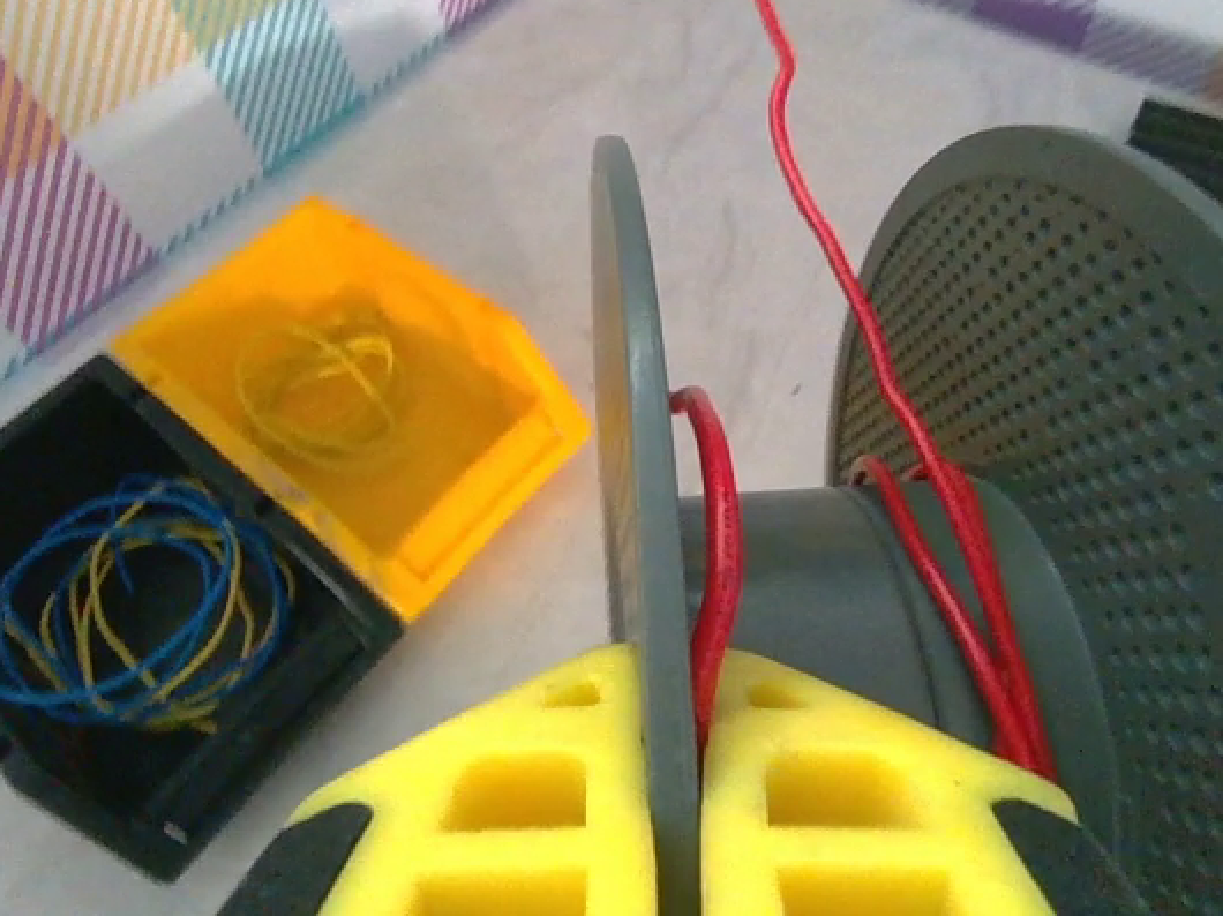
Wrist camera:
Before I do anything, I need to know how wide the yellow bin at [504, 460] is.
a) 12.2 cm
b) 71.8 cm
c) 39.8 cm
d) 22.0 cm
a

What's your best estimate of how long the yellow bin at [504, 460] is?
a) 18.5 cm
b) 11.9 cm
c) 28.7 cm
a

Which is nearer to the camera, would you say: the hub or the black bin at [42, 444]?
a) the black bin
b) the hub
b

